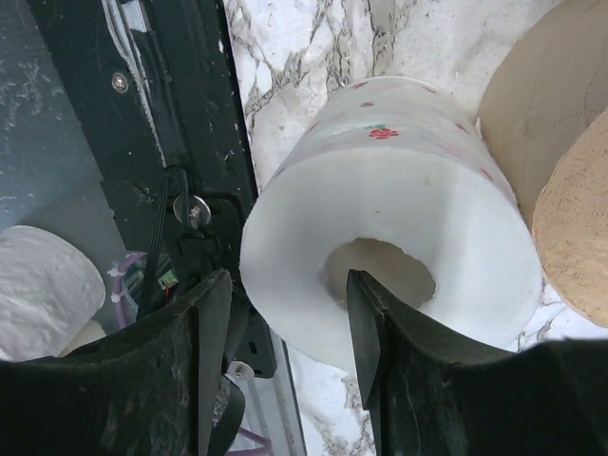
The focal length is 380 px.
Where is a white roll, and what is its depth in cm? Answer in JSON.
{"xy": [391, 178], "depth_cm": 11.6}
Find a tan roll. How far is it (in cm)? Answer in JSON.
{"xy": [545, 95], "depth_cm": 13.3}
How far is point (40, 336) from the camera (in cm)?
28.8
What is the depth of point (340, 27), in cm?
19.9
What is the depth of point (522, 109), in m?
0.146
